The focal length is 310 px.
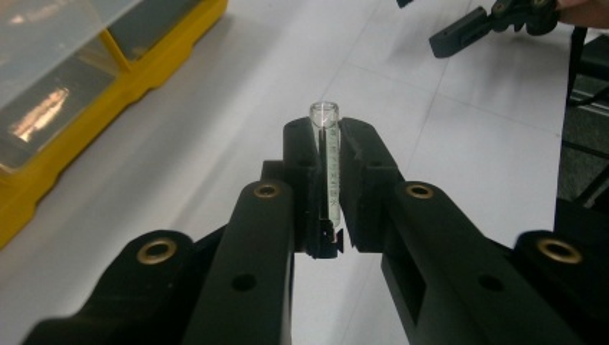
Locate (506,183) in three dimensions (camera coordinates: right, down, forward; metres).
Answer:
(0.159, 0.008, 0.245)

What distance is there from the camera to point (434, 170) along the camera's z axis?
251 mm

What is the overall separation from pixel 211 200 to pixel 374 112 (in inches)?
6.25

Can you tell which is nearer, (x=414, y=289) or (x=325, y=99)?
(x=414, y=289)

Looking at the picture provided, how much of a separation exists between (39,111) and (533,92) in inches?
16.51

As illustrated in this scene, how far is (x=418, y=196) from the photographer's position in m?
0.078

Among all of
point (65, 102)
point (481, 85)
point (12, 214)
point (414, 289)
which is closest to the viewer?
point (414, 289)

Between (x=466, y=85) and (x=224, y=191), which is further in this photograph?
(x=466, y=85)

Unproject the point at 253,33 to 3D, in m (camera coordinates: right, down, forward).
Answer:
(-0.055, -0.149, 0.332)

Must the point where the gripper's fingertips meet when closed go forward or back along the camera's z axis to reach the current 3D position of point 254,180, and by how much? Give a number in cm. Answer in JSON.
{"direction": "forward", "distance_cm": 13.8}

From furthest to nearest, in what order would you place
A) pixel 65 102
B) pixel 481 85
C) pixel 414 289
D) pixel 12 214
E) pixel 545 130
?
pixel 481 85 → pixel 545 130 → pixel 65 102 → pixel 12 214 → pixel 414 289

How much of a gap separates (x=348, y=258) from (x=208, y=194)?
11.4 cm

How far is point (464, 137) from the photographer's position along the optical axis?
26.7 centimetres

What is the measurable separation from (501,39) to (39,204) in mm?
455

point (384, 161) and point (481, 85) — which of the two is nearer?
point (384, 161)

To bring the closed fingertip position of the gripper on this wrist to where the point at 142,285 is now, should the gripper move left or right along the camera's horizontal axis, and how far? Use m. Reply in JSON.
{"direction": "left", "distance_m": 0.034}

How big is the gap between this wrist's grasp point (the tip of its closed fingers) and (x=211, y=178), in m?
0.159

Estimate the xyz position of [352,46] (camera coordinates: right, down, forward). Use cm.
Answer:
(5.0, -13.1, 32.4)

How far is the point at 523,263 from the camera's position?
0.063 m

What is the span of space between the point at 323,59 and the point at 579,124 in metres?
1.222

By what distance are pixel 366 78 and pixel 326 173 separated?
231mm

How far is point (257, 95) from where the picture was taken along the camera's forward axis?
28.9 centimetres

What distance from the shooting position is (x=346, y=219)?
0.096 meters

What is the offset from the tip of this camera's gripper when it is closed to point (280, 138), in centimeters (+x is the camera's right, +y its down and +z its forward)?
(-2.5, -2.4, 15.8)

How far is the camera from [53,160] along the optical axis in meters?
0.231

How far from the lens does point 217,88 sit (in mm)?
293

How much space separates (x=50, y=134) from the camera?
0.234 metres
